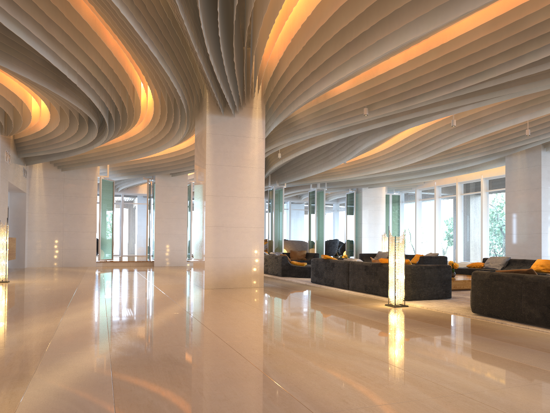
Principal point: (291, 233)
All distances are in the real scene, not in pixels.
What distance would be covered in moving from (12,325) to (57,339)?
1.11 metres

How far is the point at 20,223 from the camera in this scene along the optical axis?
54.1 feet

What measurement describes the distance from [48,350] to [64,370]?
29.4 inches

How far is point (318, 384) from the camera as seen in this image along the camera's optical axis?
3.12m

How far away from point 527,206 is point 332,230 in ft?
55.7

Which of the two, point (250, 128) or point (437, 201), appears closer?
point (250, 128)

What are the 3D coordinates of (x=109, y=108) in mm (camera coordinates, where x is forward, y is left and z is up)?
(9670, 3688, 2537)

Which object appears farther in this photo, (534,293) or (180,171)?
(180,171)

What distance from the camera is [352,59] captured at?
23.4 ft

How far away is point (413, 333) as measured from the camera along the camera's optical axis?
4953 mm

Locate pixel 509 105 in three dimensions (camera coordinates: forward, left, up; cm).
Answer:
(975, -446, 262)

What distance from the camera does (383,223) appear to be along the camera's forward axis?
879 inches

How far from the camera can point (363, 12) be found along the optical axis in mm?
6159

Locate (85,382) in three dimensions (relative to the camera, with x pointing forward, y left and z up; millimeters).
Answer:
(3111, 1344, -969)

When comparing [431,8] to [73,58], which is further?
[73,58]

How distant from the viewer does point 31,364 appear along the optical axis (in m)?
3.56

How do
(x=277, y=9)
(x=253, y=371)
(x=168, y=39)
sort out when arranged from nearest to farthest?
(x=253, y=371) → (x=277, y=9) → (x=168, y=39)

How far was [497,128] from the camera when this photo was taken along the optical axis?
35.2ft

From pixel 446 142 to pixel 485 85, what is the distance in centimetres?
485

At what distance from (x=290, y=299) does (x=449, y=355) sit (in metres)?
4.14

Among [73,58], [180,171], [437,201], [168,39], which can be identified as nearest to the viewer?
[168,39]

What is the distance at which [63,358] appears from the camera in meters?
3.74

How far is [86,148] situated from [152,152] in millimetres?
1819
